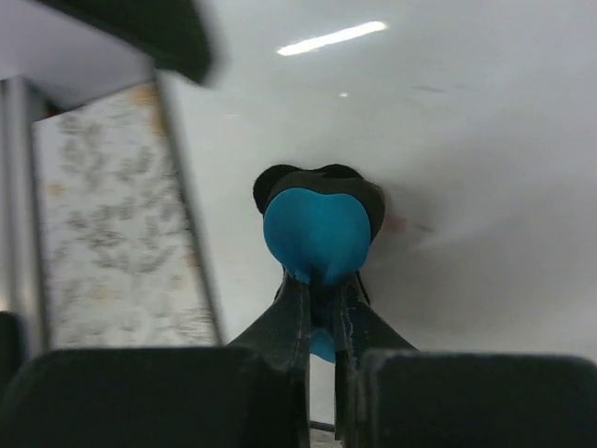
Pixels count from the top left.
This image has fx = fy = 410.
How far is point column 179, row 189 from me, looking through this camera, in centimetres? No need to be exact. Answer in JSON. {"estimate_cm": 30}
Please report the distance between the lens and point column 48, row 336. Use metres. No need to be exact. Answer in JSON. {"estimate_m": 0.28}
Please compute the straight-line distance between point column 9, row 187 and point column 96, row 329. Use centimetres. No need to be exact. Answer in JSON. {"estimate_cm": 14}
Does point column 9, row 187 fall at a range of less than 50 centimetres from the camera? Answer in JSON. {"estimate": true}
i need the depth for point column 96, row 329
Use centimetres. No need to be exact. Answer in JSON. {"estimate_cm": 27}
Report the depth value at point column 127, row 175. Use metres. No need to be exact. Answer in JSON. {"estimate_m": 0.32}
